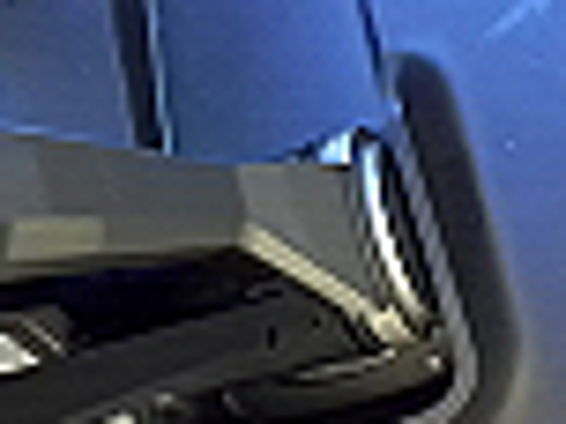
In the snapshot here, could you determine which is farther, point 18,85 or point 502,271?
point 18,85

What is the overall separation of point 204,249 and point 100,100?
33.9 centimetres

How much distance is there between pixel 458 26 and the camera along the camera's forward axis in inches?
16.11

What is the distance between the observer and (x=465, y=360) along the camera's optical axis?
35.9cm

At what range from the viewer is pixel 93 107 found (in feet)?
1.826

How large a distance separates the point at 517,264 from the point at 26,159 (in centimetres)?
27.7

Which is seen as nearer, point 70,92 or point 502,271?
point 502,271

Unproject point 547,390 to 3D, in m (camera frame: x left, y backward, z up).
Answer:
(-0.144, -0.350, -0.098)

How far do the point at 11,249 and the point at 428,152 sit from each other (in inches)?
10.79

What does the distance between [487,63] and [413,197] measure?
0.303 ft

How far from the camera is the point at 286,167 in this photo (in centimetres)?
31.1

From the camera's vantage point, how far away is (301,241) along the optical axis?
0.288 meters

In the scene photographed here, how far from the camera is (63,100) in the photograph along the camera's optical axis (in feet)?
1.870

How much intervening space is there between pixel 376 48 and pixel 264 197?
192 millimetres

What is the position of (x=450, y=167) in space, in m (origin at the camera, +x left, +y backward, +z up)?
(-0.098, -0.388, 0.026)

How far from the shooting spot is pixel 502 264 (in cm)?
36.7

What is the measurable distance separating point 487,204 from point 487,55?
0.092 m

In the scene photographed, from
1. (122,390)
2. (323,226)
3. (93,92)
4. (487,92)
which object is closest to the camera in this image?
(122,390)

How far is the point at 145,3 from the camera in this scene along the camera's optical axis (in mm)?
581

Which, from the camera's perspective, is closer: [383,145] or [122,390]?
[122,390]

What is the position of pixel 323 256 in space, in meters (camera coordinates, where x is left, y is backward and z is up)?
(-0.019, -0.298, -0.020)

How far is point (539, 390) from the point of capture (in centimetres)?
35.0

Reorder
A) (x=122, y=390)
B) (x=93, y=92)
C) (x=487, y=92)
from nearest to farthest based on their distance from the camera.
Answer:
1. (x=122, y=390)
2. (x=487, y=92)
3. (x=93, y=92)
